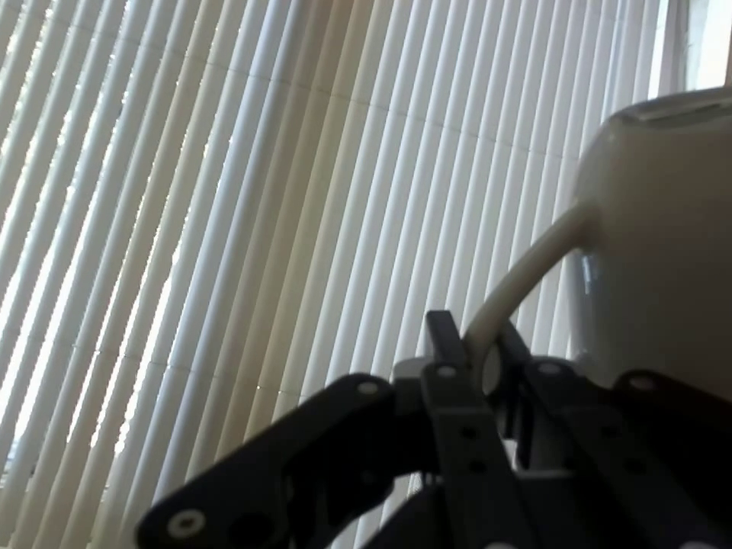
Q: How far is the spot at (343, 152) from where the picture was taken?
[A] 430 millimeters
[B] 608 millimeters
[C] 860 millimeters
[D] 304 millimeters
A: B
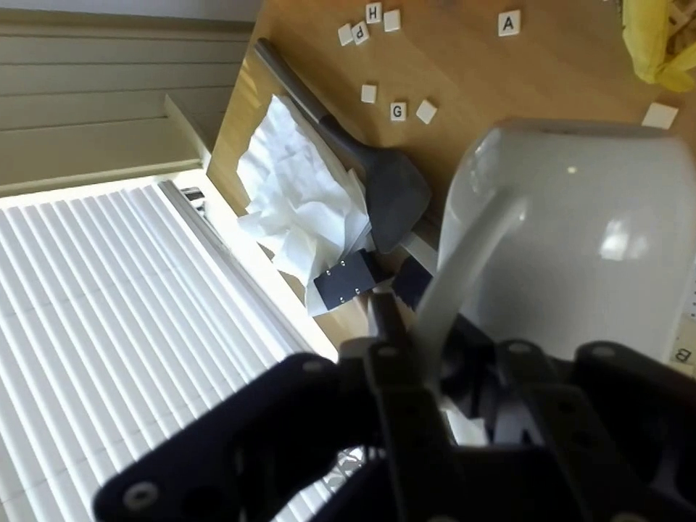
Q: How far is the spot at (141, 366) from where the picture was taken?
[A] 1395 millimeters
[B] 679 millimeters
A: B
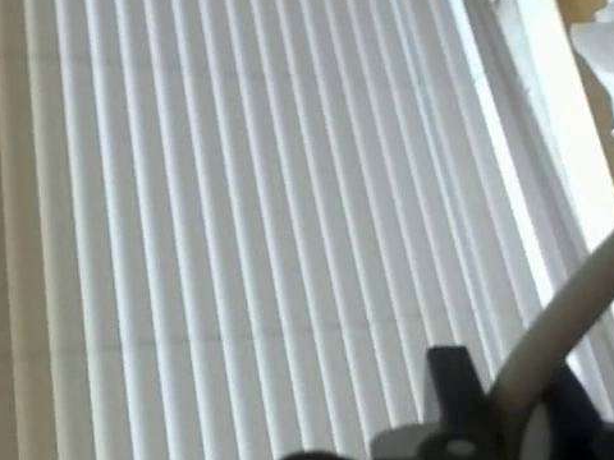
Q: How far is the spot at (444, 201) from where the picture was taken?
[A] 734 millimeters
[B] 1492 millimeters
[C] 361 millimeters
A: A
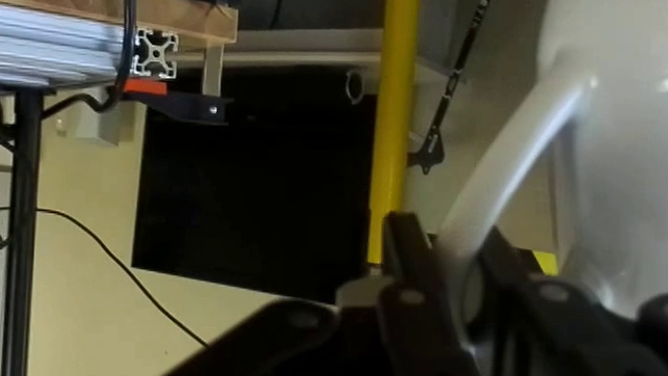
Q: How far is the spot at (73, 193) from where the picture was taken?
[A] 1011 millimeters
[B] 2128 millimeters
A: B
